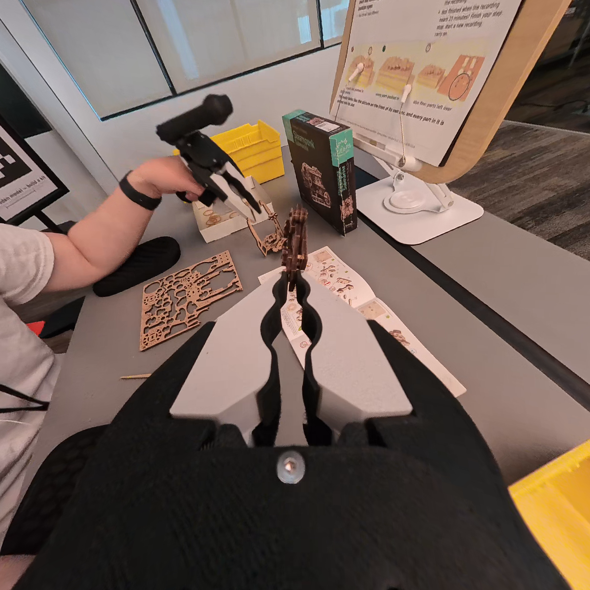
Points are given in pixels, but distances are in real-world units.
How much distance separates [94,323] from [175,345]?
0.197 m

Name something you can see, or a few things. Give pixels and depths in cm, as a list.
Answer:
- darker stacked wooden gear assembly [295,242]: 14.9 cm

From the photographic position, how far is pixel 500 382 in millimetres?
257

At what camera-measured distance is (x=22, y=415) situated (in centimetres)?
33.9

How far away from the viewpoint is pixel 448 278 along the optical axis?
357mm

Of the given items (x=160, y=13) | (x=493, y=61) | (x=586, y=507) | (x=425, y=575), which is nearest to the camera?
(x=425, y=575)

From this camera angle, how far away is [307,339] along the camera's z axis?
33.5cm

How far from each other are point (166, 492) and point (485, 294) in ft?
1.302

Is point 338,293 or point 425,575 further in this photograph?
point 338,293

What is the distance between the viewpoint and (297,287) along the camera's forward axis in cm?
12.6

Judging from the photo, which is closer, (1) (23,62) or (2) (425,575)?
(2) (425,575)

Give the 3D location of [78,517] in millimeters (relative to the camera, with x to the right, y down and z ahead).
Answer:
(-41, 42, 47)

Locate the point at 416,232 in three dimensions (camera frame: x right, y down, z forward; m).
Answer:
(0.211, -0.109, 0.429)

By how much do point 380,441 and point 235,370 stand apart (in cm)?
4.4

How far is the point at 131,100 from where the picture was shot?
2237 millimetres

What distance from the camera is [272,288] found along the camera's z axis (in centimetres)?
11.5

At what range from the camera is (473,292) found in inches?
13.15

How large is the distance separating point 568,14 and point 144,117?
172.13 inches
